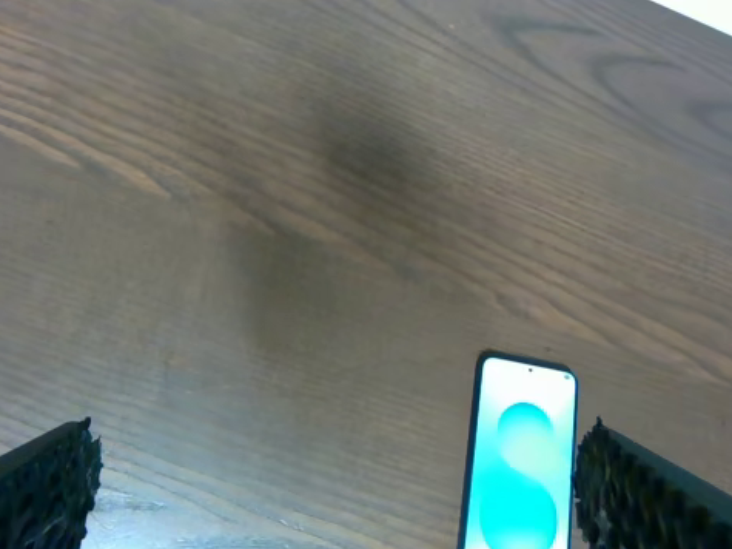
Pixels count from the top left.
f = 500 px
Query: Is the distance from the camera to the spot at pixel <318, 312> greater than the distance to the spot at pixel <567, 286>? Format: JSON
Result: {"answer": false}
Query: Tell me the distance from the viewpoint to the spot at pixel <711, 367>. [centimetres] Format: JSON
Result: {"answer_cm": 40.6}
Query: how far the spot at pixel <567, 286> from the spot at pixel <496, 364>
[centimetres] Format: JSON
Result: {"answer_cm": 9.1}
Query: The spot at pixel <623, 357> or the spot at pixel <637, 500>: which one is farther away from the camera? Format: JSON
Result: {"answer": "spot at pixel <623, 357>"}
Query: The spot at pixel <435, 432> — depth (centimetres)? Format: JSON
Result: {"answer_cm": 33.6}
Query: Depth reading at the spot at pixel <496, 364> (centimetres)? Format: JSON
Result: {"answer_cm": 35.3}
